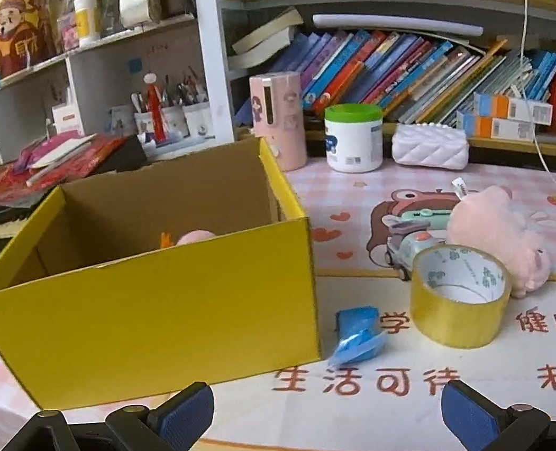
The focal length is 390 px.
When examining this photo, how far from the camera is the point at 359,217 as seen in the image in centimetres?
49.0

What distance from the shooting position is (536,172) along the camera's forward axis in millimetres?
598

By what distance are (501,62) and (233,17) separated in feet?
1.765

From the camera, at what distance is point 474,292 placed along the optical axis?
0.333m

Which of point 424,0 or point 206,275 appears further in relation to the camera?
point 424,0

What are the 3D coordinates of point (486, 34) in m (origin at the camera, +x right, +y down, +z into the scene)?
(0.400, -0.410, 0.657)

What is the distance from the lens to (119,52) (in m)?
1.004

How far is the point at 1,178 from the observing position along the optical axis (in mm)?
779

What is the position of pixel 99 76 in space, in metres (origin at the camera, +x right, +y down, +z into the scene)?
(-0.485, -0.416, 0.940)

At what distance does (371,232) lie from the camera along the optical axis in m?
0.457

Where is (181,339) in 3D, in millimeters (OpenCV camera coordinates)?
(-67, 75, 252)

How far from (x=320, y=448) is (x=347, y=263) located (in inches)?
8.50

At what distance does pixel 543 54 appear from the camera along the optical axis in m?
0.614

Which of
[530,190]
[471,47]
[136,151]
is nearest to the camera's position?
[530,190]

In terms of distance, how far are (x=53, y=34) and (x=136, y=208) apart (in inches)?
33.63

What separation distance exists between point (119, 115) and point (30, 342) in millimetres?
862

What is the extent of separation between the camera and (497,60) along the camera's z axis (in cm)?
63.5

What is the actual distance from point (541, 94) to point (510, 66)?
83 mm

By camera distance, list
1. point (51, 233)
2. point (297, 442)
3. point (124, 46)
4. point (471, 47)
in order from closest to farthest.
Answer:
point (297, 442)
point (51, 233)
point (471, 47)
point (124, 46)

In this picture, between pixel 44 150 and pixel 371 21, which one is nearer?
pixel 371 21

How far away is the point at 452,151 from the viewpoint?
0.587 m

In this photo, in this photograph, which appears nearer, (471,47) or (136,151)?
(471,47)

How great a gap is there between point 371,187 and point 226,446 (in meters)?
0.435
